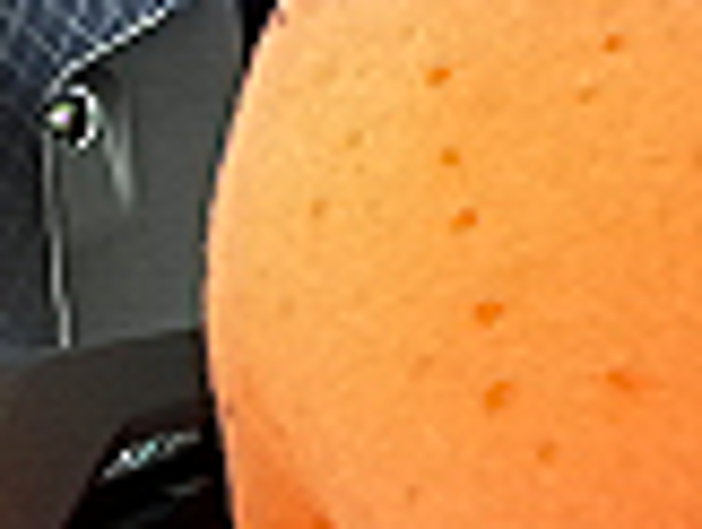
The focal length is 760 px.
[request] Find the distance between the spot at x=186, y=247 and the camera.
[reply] 58.8 centimeters
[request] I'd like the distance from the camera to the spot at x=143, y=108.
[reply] 62.2 centimeters
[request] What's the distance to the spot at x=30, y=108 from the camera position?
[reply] 107.4 centimeters
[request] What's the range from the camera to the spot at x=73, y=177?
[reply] 66.0 centimeters
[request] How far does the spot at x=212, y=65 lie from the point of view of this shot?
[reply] 58.7 centimeters
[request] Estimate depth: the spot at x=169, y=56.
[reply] 61.0 centimeters
